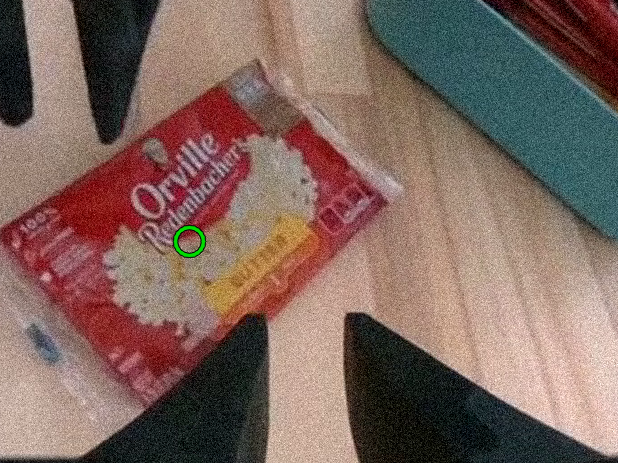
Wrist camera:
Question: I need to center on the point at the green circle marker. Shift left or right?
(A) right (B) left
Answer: (B) left

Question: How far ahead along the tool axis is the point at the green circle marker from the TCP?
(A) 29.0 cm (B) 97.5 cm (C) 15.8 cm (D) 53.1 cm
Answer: (C) 15.8 cm

